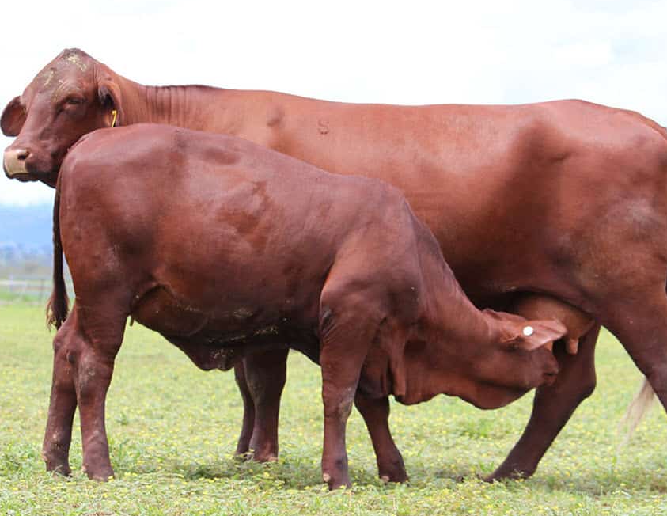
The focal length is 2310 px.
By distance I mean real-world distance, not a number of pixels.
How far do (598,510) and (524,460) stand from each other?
15.7 ft

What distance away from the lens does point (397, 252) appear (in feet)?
52.2

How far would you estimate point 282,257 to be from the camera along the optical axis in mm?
15678

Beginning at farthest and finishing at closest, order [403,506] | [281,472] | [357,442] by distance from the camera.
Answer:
1. [357,442]
2. [281,472]
3. [403,506]

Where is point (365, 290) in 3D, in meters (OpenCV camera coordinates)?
(0.22, 0.22, 15.69)

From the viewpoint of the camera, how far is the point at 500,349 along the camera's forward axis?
55.9 ft

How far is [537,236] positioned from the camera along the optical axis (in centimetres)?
1790

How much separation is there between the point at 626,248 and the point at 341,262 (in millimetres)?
2908

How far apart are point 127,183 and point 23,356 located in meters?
26.1

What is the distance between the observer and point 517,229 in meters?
17.8

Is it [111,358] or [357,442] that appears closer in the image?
[111,358]

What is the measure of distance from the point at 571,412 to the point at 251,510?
6540 millimetres

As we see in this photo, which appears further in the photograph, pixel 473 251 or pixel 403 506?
pixel 473 251

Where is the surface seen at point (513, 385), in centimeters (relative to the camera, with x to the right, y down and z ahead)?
(135, 95, 1731)

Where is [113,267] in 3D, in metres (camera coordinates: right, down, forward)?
(-1.48, 0.06, 15.48)

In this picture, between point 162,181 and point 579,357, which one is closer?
point 162,181

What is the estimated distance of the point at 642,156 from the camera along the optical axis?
18.1 metres

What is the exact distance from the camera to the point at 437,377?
17.0 meters

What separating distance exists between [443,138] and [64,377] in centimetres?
370

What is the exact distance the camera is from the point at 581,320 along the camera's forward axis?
60.0 ft

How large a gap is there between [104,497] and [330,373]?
2.76m

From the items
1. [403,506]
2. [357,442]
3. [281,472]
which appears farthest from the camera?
[357,442]

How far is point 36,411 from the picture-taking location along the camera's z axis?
2624 centimetres
